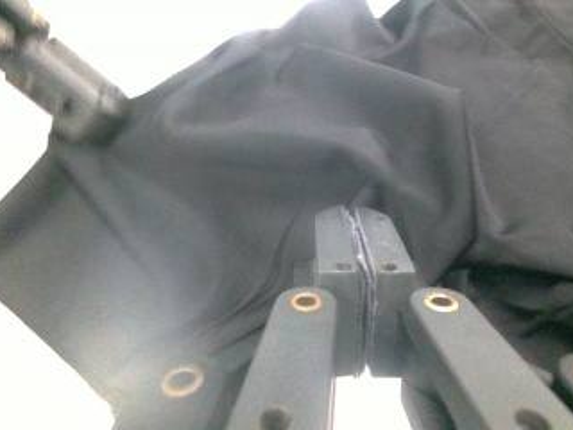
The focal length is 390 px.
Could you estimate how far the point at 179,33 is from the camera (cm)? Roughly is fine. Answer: 24 centimeters
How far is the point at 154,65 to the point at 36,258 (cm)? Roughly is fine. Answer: 12 centimeters
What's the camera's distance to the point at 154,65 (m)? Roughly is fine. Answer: 0.22 meters
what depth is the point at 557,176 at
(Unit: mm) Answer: 157 millimeters
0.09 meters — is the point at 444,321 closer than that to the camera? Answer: Yes
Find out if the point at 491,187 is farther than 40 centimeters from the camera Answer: No
